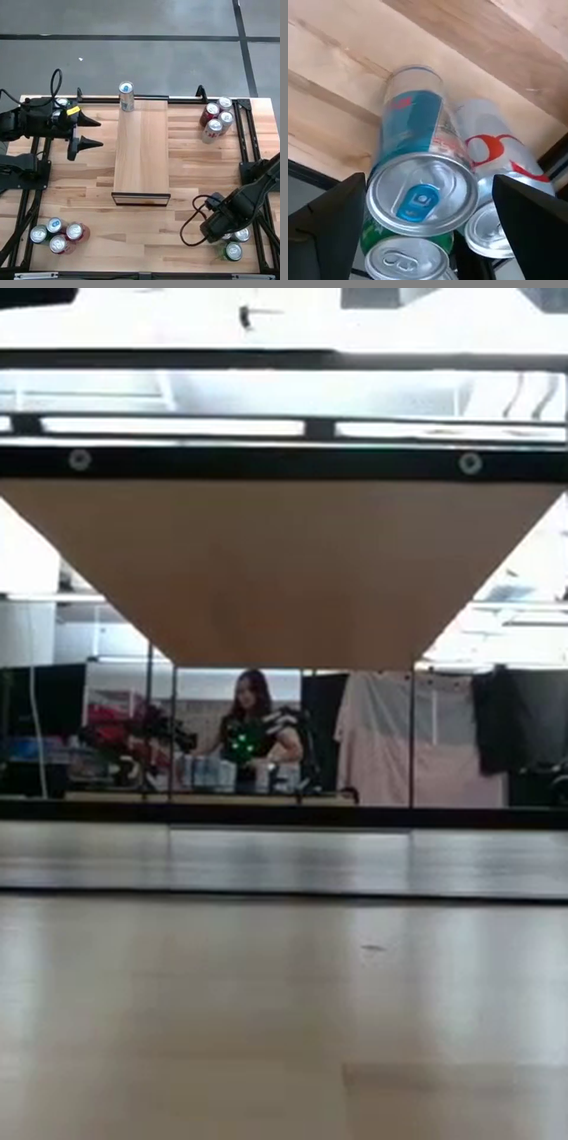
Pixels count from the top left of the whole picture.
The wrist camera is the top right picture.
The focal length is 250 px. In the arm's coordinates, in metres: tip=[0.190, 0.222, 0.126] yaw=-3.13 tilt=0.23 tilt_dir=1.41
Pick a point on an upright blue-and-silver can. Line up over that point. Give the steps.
Upright blue-and-silver can: at (419, 197)
Going straight down, the gripper lands at: (435, 167)
Gap right in the image: about -0.007 m
Gap up in the image: about -0.016 m
Image right, in the arm's axes = (cos(yaw), sin(yaw)) = (cos(-3.13), sin(-3.13)) = (-1.000, -0.012)
Image up, in the arm's axes = (-sin(yaw), cos(yaw)) = (0.012, -1.000)
Move = gap right * image right + gap up * image up = -0.007 * (-1.000, -0.012) + (-0.016) * (0.012, -1.000) = (0.007, 0.016) m
Target = tip + move = (0.190, 0.222) + (0.007, 0.016) = (0.197, 0.238) m
Distance to move = sqrt(0.007^2 + 0.016^2) = 0.017 m
Lined up to begin with (within 0.02 m)? 0.017 < 0.02, so yes
